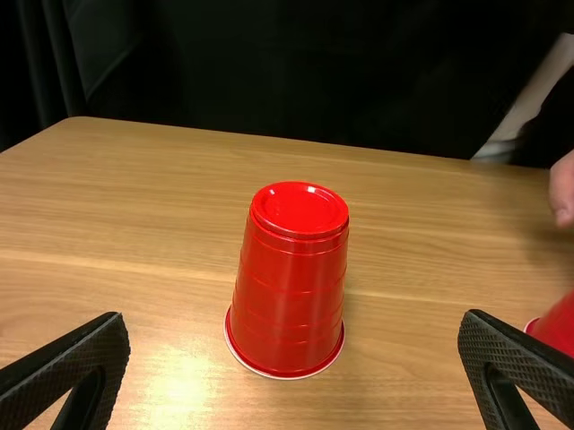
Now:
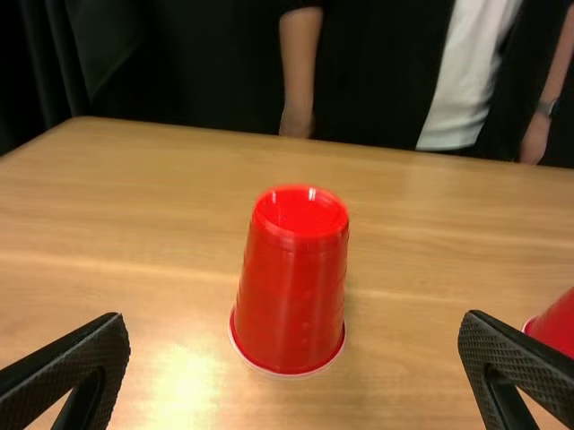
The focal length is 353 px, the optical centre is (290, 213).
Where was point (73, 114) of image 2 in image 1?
[68, 113]
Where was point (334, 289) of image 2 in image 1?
[333, 289]
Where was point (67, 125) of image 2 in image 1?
[62, 125]
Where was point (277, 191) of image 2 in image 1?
[275, 188]
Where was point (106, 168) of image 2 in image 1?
[101, 168]
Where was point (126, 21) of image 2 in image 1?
[124, 21]
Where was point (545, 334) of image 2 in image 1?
[546, 334]
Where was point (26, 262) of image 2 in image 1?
[17, 261]
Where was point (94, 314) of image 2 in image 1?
[91, 314]
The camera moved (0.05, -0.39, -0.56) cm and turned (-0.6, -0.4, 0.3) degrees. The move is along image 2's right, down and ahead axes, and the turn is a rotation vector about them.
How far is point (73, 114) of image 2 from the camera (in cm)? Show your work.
Match in image 1: (68, 113)
Lens distortion: small
With the camera's turn undone = (68, 113) rotated by (0.6, 0.4, -0.3) degrees = (70, 111)
Disparity in x = 70 - 73 = -3 px, too small to triangulate
Depth ~ 67.8 cm
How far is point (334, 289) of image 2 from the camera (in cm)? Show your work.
Match in image 1: (333, 289)
Lens distortion: small
With the camera's turn undone = (333, 289) rotated by (0.6, 0.4, -0.3) degrees = (336, 285)
Disparity in y = 285 - 289 = -4 px, too small to triangulate
Depth ~ 22.9 cm
